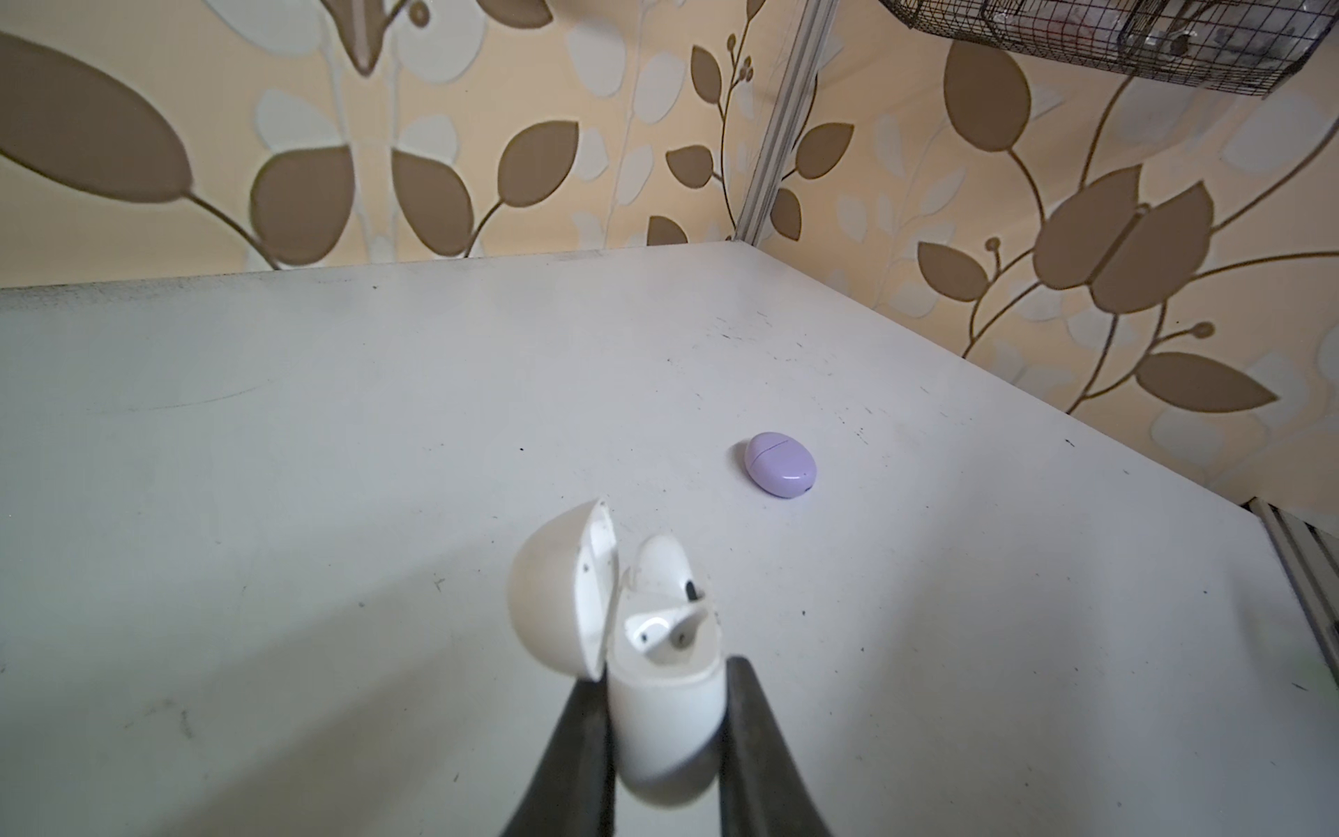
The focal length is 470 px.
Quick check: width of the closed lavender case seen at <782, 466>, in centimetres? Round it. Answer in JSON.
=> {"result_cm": 5}
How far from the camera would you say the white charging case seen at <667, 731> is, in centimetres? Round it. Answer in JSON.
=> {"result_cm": 7}
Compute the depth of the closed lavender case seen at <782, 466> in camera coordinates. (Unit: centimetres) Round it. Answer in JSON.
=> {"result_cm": 31}
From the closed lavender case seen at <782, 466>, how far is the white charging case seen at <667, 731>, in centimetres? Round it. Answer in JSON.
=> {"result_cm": 24}
